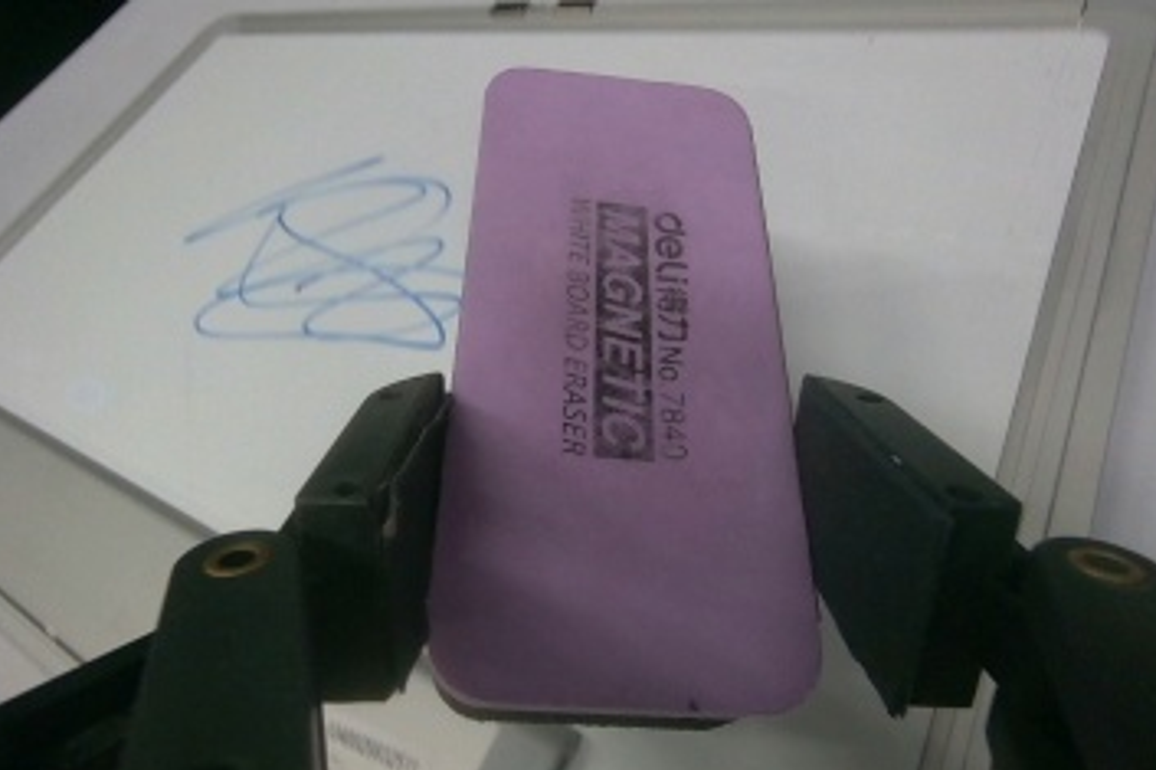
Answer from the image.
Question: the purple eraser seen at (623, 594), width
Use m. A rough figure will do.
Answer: Close to 0.04 m.

